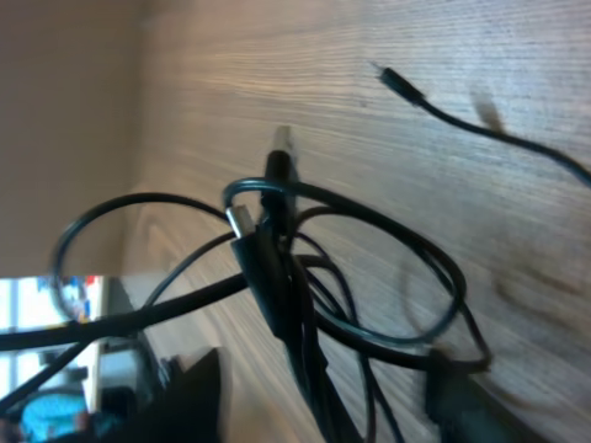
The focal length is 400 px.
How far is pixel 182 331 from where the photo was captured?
20.82 inches

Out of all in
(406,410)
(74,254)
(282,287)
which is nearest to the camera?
(282,287)

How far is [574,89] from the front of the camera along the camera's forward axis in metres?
0.140

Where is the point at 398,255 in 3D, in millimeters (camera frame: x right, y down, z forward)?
(56, 18, 214)

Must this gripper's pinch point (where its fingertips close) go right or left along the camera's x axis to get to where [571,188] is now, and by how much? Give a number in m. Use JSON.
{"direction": "right", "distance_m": 0.096}

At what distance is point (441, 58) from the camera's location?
0.629 feet

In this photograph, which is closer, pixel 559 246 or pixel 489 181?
pixel 559 246

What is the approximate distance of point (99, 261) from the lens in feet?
2.787

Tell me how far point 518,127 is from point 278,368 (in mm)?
250

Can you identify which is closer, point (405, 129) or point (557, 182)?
point (557, 182)

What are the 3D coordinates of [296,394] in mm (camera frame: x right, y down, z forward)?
(1, 129, 298)

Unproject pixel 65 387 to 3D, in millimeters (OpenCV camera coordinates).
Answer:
(-1208, 877, 2212)

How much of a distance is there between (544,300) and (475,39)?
0.390 feet

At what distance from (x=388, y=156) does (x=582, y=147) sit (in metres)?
0.099

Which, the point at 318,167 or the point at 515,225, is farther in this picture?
the point at 318,167

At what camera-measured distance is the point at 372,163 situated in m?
0.233

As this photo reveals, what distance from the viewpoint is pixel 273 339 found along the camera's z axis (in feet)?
1.079

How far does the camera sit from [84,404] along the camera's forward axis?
2.141 m

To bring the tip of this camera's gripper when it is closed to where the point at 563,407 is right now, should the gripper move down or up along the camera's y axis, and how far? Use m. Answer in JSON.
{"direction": "down", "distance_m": 0.036}

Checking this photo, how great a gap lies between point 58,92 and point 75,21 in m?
0.124

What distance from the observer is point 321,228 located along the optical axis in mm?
274

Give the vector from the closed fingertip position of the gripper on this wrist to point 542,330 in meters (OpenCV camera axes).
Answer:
(0.089, 0.008, 0.054)

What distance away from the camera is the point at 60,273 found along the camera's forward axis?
0.819 metres

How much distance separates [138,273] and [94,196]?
0.187 meters

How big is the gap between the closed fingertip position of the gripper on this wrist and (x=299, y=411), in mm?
225

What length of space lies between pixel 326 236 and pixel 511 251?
12.8 cm

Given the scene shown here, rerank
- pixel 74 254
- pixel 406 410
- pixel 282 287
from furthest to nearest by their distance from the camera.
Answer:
pixel 74 254, pixel 406 410, pixel 282 287
